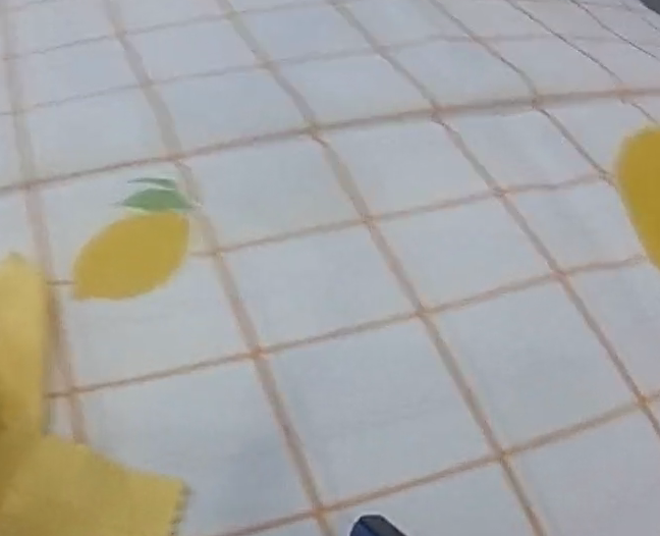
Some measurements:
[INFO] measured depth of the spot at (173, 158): 246 mm
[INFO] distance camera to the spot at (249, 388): 188 mm
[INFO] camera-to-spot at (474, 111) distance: 283 mm
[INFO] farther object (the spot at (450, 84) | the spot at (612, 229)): The spot at (450, 84)
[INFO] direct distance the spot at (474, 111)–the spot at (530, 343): 109 mm
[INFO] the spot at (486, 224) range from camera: 239 mm
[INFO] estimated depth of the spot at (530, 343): 207 mm
